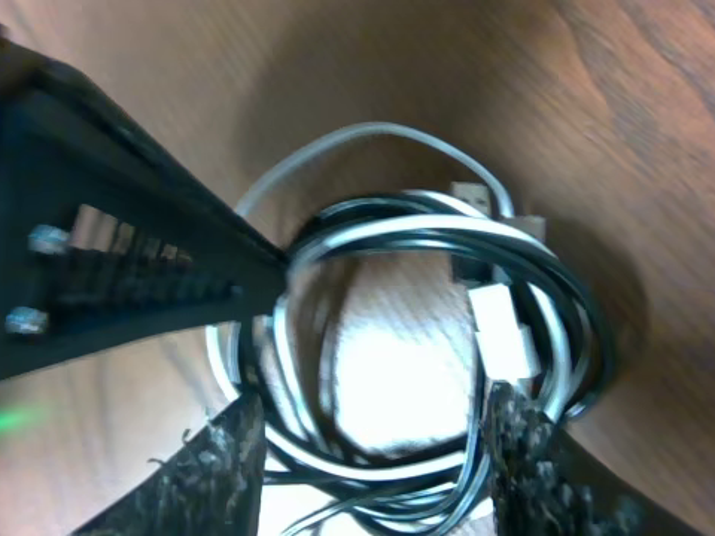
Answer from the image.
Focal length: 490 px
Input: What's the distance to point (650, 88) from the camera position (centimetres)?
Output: Point (650, 88) sits about 14.4 cm away.
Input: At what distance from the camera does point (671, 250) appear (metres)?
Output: 0.137 m, roughly.
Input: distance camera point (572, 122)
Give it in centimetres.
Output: It's roughly 15.3 cm from the lens.
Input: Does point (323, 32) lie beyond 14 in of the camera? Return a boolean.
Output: false
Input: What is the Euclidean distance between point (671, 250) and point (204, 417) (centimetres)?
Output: My estimate is 18.1 cm.
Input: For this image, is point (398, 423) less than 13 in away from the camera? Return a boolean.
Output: true
